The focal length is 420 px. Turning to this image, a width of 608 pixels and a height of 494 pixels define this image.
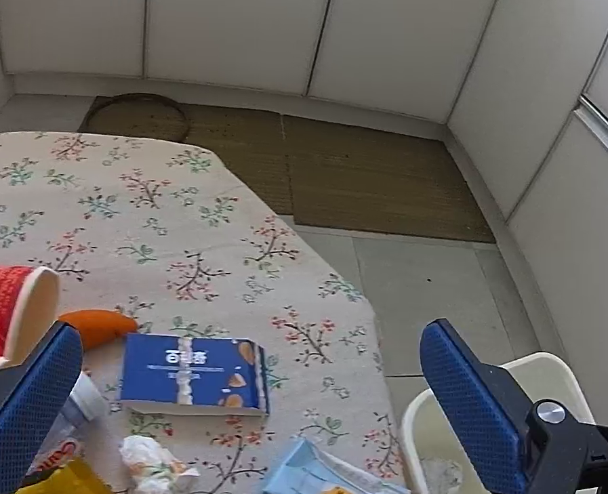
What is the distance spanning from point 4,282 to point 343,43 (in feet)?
2.874

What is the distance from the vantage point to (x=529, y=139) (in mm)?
748

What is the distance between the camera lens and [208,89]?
37.87 inches

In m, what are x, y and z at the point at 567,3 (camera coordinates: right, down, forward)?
(0.528, -0.442, 0.584)

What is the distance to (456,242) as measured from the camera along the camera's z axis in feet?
2.890

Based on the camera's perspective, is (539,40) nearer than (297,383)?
No

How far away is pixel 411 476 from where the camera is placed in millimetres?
275

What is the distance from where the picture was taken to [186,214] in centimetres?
39.6

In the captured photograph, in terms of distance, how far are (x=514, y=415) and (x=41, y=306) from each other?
252 mm

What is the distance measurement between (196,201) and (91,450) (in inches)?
10.24

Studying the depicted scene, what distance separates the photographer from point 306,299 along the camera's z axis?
0.371 metres

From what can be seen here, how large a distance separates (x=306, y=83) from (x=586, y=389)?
88.4 cm

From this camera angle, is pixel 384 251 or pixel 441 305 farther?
pixel 384 251

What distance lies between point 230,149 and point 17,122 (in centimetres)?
54.9

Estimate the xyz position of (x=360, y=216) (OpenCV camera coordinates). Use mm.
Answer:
(117, -62, 861)

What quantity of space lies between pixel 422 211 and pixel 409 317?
30.0cm

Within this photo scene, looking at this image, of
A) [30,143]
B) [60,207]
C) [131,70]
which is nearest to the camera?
[60,207]

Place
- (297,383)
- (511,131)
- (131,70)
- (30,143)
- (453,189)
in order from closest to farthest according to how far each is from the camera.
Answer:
(297,383) → (30,143) → (511,131) → (131,70) → (453,189)

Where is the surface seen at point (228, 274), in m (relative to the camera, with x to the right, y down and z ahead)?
(-0.066, 0.025, 0.363)

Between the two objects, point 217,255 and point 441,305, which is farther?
point 441,305

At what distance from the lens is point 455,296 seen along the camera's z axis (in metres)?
0.773

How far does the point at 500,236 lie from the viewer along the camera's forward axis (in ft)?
2.929

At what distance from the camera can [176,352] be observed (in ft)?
0.931
